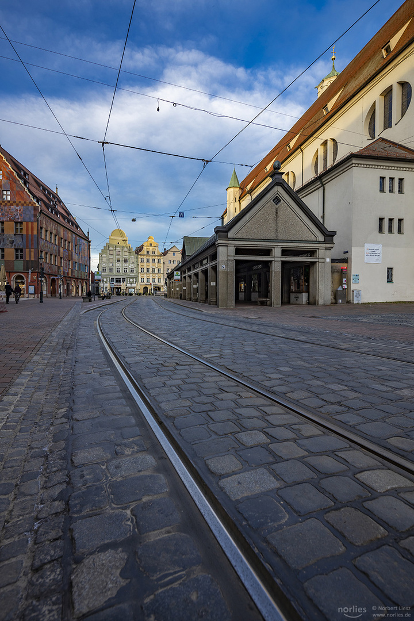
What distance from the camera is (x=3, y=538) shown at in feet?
5.33

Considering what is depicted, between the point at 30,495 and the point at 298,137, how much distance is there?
1923 inches

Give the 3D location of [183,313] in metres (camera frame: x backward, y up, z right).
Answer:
(-18.03, -0.17, -1.29)

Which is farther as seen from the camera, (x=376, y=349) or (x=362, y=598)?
(x=376, y=349)

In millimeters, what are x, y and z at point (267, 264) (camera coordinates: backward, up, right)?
(-29203, 4061, 5272)

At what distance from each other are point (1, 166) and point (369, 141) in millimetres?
40964

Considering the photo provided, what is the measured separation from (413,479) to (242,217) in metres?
22.4

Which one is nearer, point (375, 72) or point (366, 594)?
point (366, 594)

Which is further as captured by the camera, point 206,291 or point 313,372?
point 206,291

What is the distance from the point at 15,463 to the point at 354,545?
216cm

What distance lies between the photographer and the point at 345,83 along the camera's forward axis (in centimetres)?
3500

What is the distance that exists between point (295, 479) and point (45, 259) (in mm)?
49214

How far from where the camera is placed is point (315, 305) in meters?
24.5

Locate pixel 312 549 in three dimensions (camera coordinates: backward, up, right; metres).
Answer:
(-1.49, -1.07, 0.47)

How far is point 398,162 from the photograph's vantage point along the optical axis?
1024 inches

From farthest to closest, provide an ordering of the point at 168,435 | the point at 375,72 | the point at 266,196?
the point at 375,72, the point at 266,196, the point at 168,435

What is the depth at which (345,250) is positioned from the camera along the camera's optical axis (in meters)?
26.6

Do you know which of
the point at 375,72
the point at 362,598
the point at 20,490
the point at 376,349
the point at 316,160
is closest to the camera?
the point at 362,598

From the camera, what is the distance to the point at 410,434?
268 centimetres

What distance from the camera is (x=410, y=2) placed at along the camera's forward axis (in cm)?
2906

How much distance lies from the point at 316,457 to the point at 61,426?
7.01 ft

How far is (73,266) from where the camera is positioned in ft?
186

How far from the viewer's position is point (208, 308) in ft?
74.1
